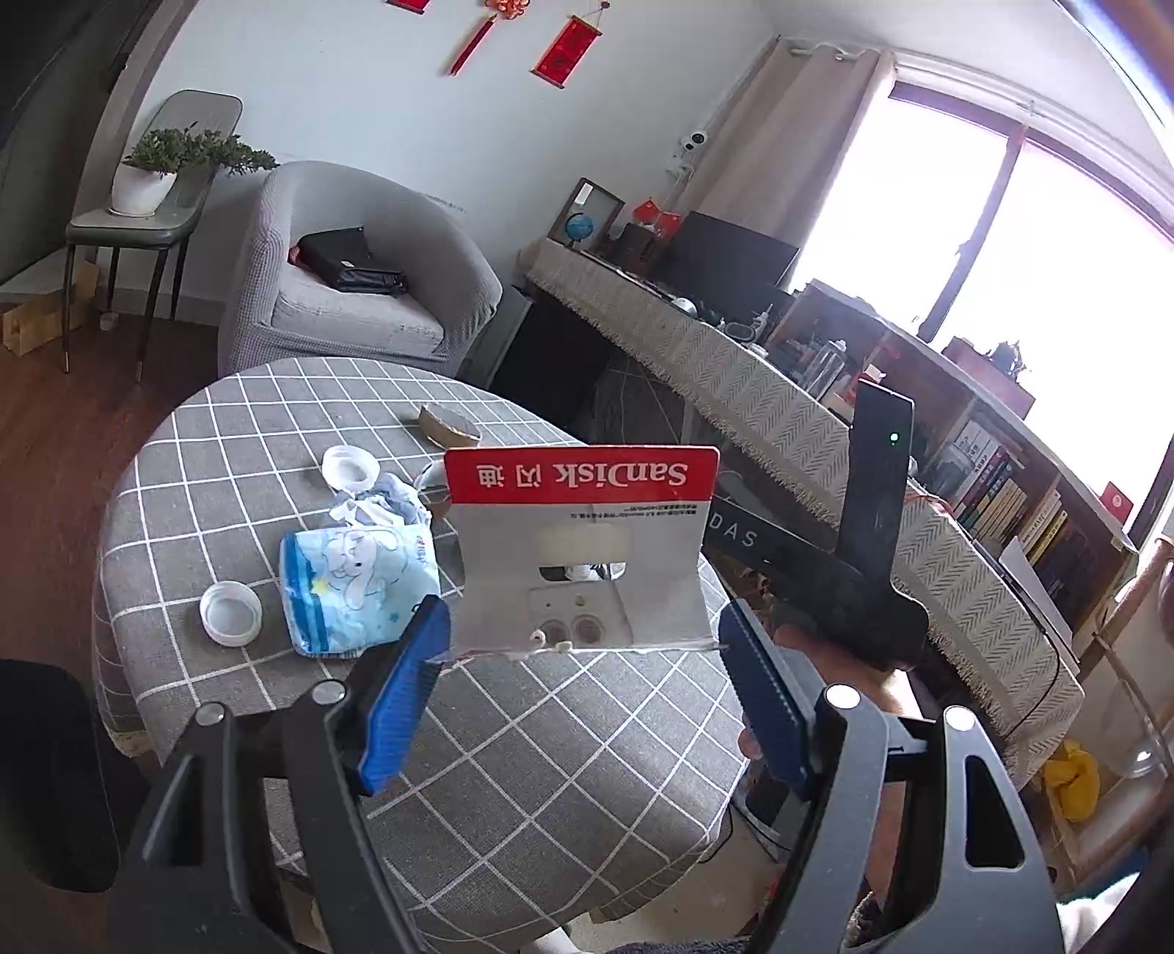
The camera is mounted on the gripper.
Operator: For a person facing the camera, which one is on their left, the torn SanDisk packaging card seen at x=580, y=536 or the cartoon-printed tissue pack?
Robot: The torn SanDisk packaging card
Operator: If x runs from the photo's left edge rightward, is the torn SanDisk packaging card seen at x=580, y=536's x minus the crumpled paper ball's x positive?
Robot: Yes
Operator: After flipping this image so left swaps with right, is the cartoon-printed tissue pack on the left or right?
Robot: Right
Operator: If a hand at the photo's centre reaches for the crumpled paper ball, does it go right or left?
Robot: Left
